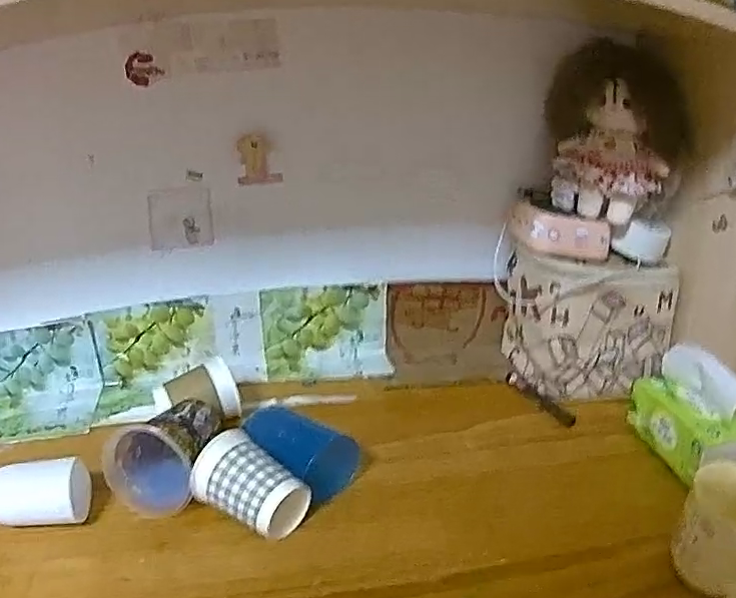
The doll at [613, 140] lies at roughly 65 centimetres from the camera.
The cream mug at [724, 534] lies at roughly 40 centimetres from the camera.
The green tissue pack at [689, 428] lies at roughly 55 centimetres from the camera.
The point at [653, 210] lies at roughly 67 centimetres from the camera.
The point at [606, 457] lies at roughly 60 centimetres from the camera.
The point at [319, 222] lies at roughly 71 centimetres from the camera.
